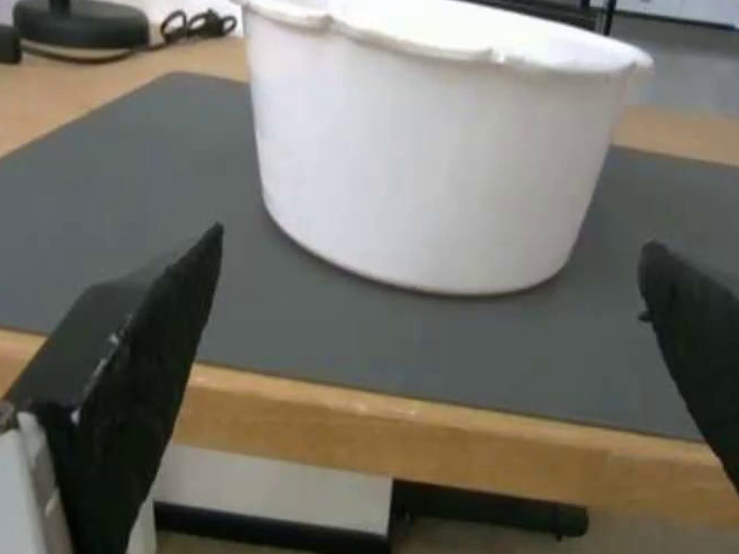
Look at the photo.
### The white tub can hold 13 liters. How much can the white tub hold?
13 liters

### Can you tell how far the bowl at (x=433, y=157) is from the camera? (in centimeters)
24.0 centimeters

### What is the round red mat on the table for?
The mat is dark grey with straight edges, not round and red; it covers part of the tabletop.

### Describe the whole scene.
A large white tub sits on a dark grey mat that covers much of a wooden table. Two black gripper fingers reach in from the left and right sides. A black cord and a dark base are at the back left, and parts of the floor show beyond and below the table.

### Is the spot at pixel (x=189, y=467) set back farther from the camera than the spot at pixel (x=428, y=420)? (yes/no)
yes

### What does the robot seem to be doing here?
The open gripper seems to be approaching the tub on the table, perhaps to grasp it or work with what's inside.

